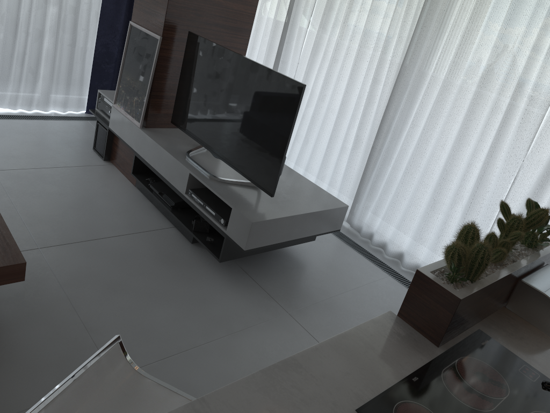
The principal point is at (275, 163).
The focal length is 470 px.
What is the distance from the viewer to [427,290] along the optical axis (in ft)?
5.39

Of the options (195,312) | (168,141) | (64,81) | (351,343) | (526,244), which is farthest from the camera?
(64,81)

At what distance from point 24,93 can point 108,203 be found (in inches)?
75.8

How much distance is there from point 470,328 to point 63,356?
5.68 feet

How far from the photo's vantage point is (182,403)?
130 cm

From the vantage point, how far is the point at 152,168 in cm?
347

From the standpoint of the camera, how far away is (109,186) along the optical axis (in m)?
3.69

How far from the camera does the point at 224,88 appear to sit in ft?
10.3

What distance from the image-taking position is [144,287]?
8.84 ft

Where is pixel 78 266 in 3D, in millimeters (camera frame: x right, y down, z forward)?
(-1123, 586, 2706)

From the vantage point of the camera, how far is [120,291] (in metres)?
2.61

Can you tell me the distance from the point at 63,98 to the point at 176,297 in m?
3.01

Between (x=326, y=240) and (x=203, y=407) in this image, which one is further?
(x=326, y=240)

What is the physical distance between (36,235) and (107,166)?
121 cm

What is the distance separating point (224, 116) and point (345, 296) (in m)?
1.43

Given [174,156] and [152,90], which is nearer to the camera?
[174,156]

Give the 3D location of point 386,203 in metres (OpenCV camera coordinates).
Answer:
(0.91, 0.32, 3.85)

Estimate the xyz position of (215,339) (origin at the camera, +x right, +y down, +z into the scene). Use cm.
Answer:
(-31, 91, 247)

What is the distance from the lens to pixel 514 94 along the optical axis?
3.02 m

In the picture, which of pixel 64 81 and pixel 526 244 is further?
pixel 64 81

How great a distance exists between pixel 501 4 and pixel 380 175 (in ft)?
4.89

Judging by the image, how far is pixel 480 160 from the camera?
3.27 metres

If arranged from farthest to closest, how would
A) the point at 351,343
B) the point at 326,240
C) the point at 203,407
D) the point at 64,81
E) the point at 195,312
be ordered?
the point at 64,81, the point at 326,240, the point at 195,312, the point at 351,343, the point at 203,407
